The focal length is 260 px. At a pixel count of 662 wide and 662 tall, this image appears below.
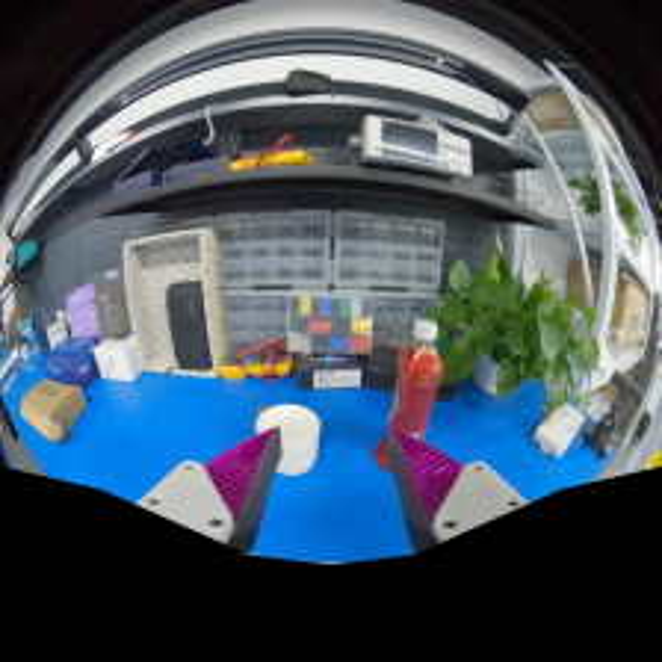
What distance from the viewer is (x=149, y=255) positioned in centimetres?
53.3

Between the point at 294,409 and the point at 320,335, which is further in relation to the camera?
the point at 320,335

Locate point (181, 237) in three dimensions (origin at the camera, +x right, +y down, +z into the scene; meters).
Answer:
(-0.343, -0.208, 0.487)

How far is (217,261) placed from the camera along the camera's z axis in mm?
566

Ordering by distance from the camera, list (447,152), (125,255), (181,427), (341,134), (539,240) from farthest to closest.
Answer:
(539,240)
(341,134)
(125,255)
(181,427)
(447,152)

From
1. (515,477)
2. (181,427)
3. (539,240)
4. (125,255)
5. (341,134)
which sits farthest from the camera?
(539,240)

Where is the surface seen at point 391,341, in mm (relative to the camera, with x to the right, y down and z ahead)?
(160, 32, 691)

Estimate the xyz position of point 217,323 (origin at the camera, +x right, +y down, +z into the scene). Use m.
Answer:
(-0.276, -0.014, 0.575)

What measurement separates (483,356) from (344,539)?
19.91 inches

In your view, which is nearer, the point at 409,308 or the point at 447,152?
the point at 447,152

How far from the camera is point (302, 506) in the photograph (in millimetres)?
284

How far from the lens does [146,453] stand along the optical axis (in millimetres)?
319

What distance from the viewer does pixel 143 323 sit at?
1.841 feet

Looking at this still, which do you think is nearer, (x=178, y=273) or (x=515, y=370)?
(x=515, y=370)

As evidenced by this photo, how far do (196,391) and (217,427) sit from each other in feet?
0.468

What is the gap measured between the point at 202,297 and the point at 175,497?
1.737 feet

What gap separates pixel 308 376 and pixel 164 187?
520 mm

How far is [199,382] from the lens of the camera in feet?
1.829

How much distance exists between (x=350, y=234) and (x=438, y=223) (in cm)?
23.2

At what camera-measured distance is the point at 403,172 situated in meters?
0.418

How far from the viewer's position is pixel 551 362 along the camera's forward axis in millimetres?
335

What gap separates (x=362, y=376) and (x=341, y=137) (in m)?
0.675

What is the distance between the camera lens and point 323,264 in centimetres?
59.8
